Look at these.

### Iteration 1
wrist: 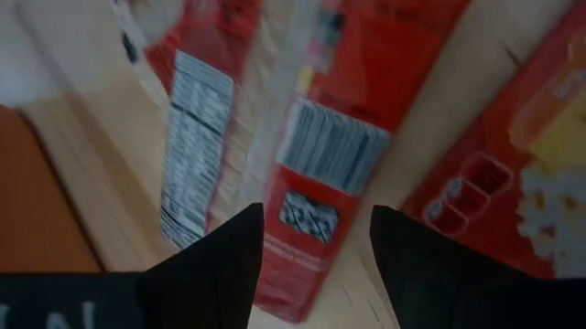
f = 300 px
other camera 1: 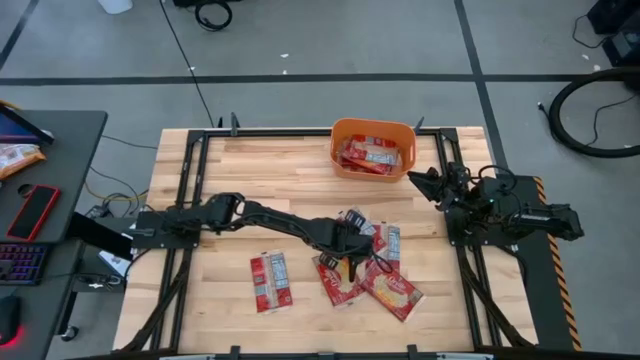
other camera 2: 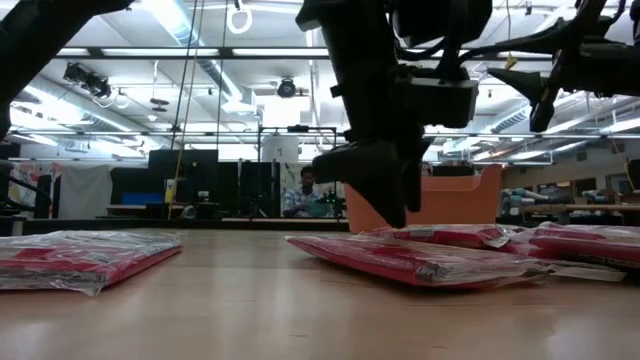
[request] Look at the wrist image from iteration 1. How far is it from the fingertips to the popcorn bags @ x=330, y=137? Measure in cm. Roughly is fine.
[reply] That's about 3 cm.

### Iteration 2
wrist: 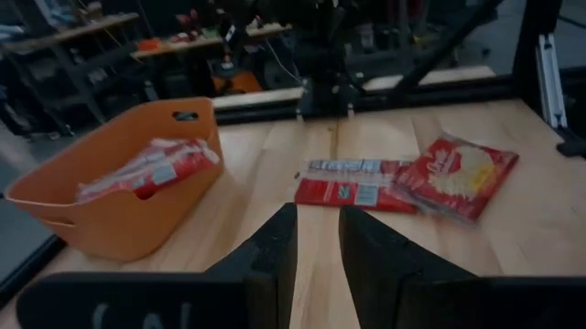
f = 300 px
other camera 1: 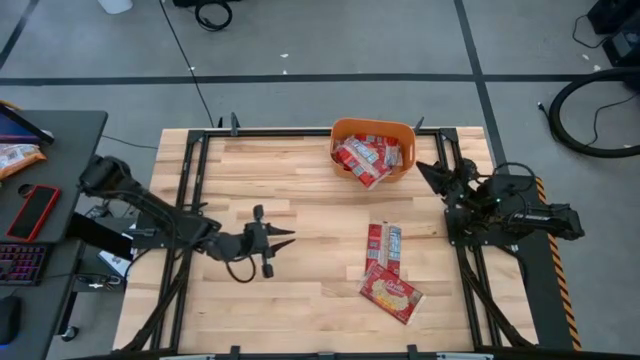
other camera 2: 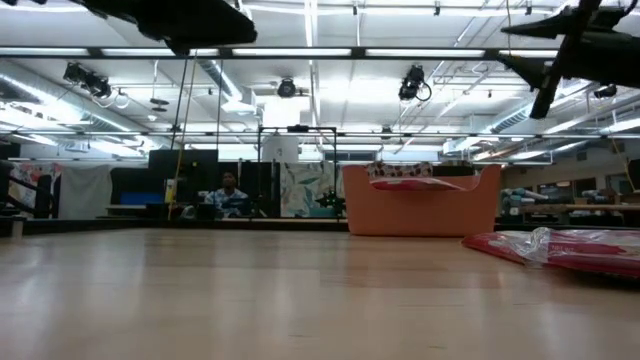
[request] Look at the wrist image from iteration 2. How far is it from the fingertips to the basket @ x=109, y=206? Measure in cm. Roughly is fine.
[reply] 32 cm, roughly.
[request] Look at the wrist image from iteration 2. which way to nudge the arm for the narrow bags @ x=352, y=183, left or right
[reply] Should be right.
